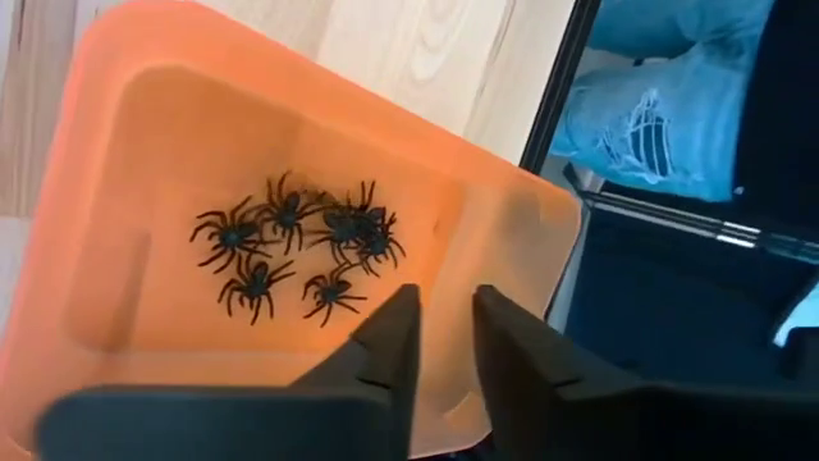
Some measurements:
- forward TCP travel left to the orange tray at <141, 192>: 4.3 cm
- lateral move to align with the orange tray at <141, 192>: left 10.5 cm
